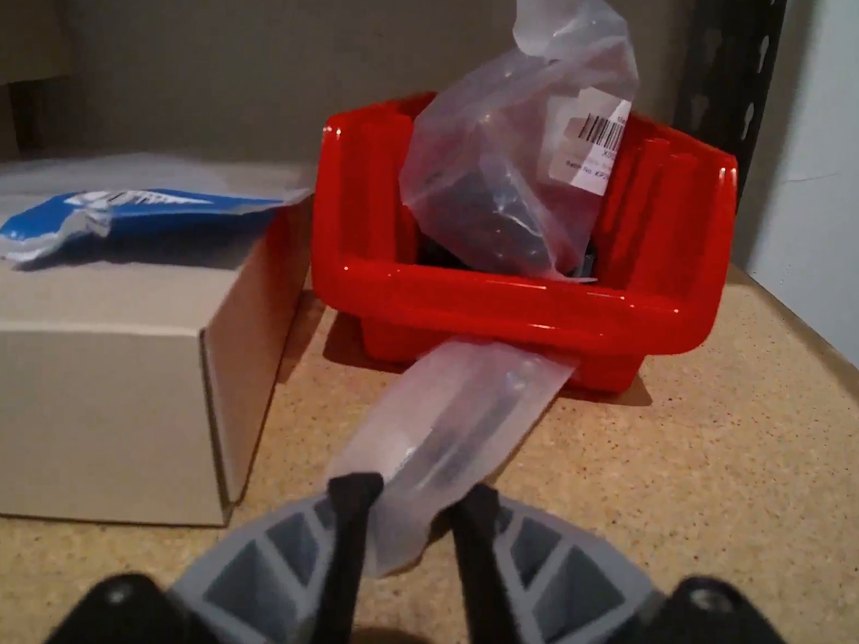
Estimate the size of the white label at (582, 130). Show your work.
Real size ≈ 2.9 cm
Endpoints: (567, 183), (595, 89)
Size in pixels = √((595 - 567)² + (183 - 89)²) = 98 px
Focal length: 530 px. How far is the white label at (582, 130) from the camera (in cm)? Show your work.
Depth = focal length × real size / size in pixels = 530 × 2.9 / 98 = 15.7 cm
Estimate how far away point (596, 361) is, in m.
0.150
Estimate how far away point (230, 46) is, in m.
0.318
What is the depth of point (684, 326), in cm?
12.9
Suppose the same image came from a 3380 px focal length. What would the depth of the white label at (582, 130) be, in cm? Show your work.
Depth = focal length × real size / size in pixels = 3380 × 2.9 / 98 = 100.0 cm
